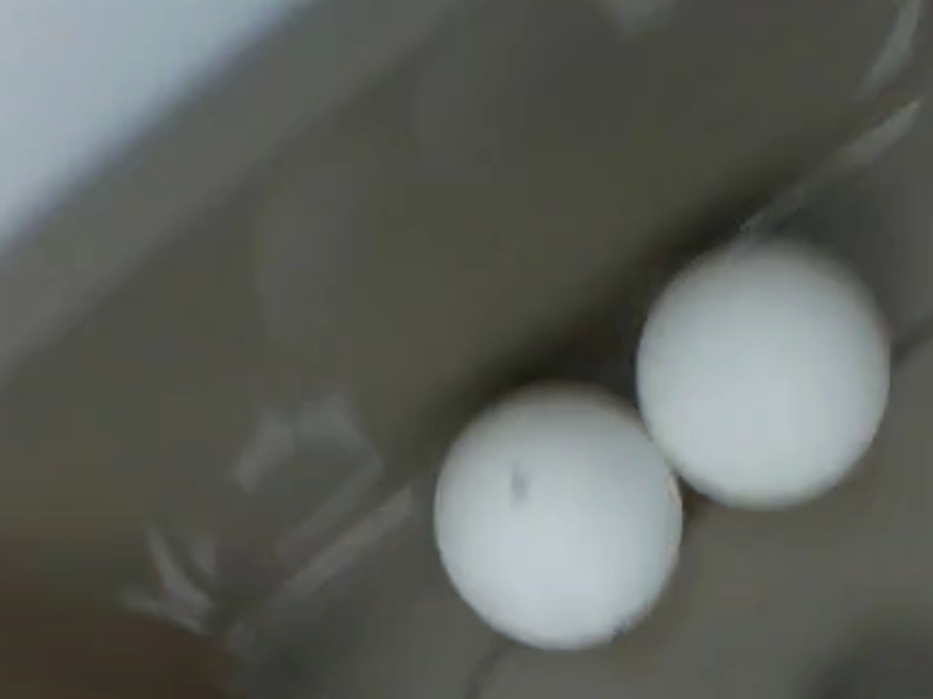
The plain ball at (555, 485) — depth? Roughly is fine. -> Roughly 31 centimeters.
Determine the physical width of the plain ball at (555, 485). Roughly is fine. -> Roughly 4 centimeters.
